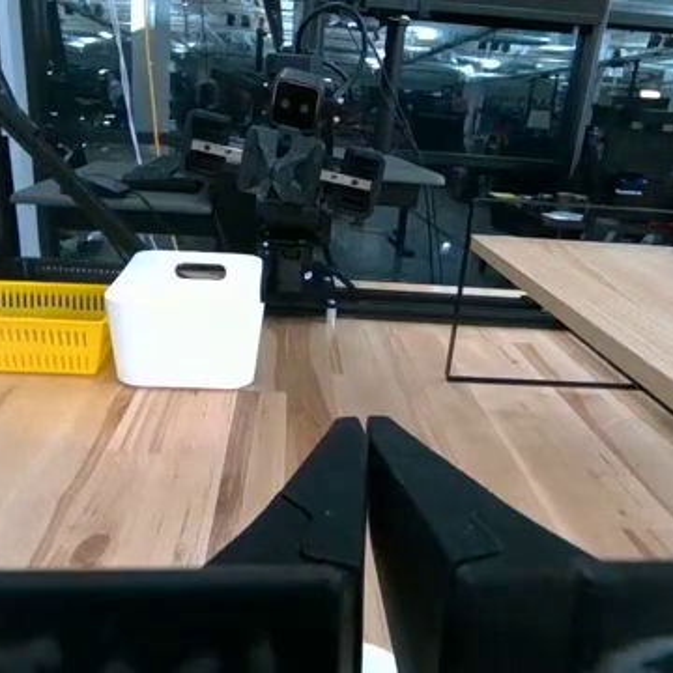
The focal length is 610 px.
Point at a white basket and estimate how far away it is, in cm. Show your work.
Pixel: (184, 315)
Edges: (109, 319), (260, 319)
Size in pixels = 260 - 109 = 151 px
Physical size ~ 12.8 cm
Distance = focal length * physical size / size in pixels = 610 * 12.8 / 151 = 51.7 cm
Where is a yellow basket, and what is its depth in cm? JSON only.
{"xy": [14, 326], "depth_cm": 53.3}
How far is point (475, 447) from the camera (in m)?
0.493
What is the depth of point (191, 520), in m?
0.381
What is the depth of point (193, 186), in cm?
124.9
